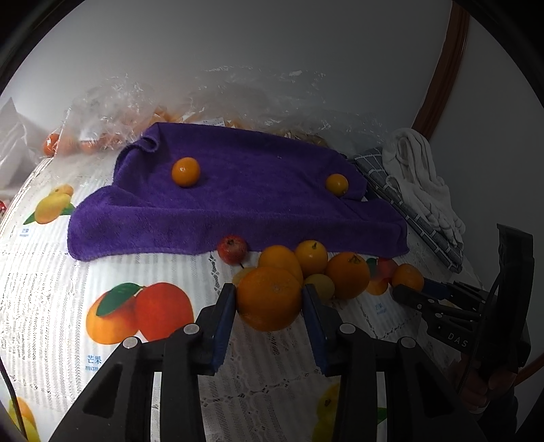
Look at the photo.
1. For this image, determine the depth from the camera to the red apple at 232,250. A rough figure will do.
around 6 inches
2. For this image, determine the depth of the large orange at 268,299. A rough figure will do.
around 4 inches
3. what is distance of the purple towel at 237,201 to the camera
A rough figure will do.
around 9 inches
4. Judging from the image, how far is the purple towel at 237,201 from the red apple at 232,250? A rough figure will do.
around 3 inches
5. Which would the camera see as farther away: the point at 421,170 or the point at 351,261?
the point at 421,170
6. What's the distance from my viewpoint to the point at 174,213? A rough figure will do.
around 6 inches
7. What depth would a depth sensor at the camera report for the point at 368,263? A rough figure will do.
around 9 inches
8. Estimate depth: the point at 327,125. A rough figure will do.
around 13 inches
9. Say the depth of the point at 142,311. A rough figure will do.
around 5 inches
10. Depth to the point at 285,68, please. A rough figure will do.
around 12 inches
